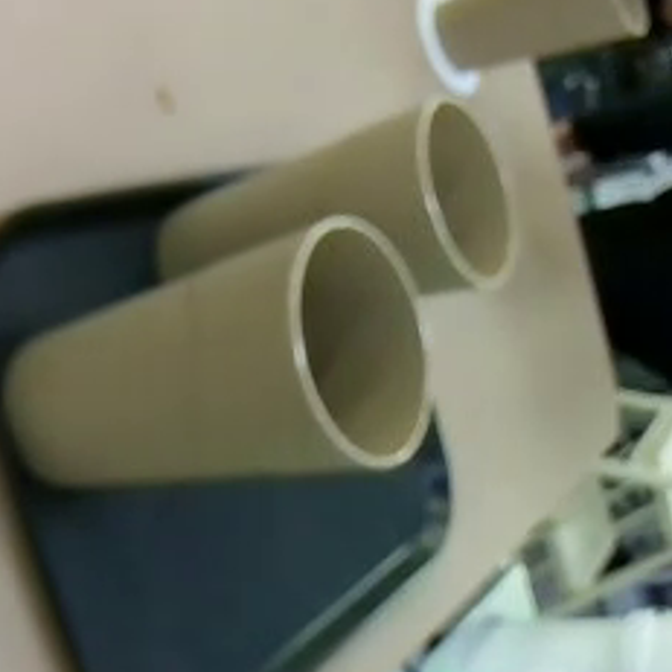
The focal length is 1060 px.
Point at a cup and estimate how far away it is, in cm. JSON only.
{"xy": [266, 365], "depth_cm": 33.2}
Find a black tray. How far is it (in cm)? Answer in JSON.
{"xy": [202, 597], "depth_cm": 49.9}
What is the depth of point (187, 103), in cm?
54.5
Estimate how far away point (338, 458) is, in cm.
34.6
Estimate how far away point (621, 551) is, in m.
2.513
